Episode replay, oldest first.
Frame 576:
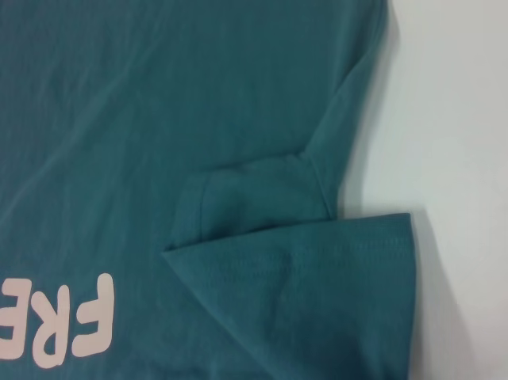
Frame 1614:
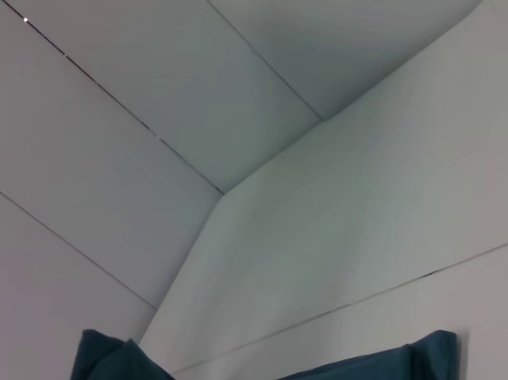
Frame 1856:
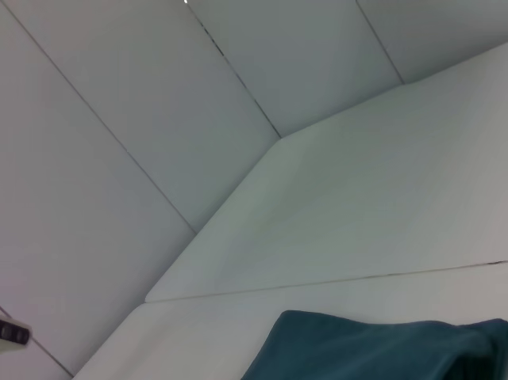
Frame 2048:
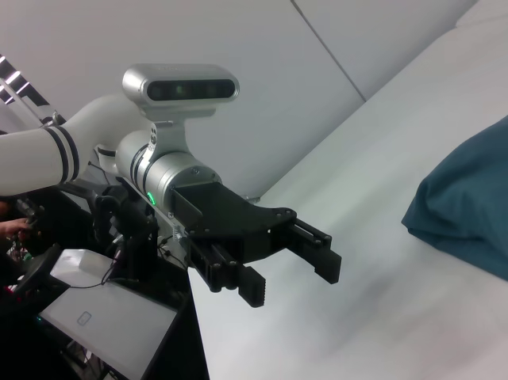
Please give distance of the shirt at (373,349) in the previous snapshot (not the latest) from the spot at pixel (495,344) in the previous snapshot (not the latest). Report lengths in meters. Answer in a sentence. The distance of the shirt at (373,349) in the previous snapshot (not the latest) from the spot at pixel (495,344) in the previous snapshot (not the latest) is about 0.114 m.
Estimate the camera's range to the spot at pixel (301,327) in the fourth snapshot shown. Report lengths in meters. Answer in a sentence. Relative to the camera, the spot at pixel (301,327) in the fourth snapshot shown sits at a depth of 0.440 m.
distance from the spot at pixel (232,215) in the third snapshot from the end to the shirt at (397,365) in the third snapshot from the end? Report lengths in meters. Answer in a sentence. Measured point to point, the spot at pixel (232,215) in the third snapshot from the end and the shirt at (397,365) in the third snapshot from the end are 0.743 m apart.
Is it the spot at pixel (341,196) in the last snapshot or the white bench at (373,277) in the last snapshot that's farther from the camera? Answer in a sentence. Of the spot at pixel (341,196) in the last snapshot and the white bench at (373,277) in the last snapshot, the camera is farther from the spot at pixel (341,196) in the last snapshot.
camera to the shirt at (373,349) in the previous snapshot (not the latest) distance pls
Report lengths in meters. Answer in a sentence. From the lens, the shirt at (373,349) in the previous snapshot (not the latest) is about 0.449 m away.
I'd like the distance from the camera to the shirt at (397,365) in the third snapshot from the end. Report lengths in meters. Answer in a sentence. Looking through the camera, the shirt at (397,365) in the third snapshot from the end is about 0.391 m away.
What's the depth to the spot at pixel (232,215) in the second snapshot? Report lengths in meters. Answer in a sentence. From the look of it, the spot at pixel (232,215) in the second snapshot is 1.109 m from the camera.
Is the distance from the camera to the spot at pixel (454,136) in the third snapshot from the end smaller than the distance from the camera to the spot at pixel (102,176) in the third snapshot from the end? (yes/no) yes
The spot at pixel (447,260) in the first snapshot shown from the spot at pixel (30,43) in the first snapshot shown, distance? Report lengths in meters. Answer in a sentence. The spot at pixel (447,260) in the first snapshot shown and the spot at pixel (30,43) in the first snapshot shown are 0.371 m apart.
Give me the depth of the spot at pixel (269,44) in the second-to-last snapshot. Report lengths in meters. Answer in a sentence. The spot at pixel (269,44) in the second-to-last snapshot lies at roughly 1.125 m from the camera.
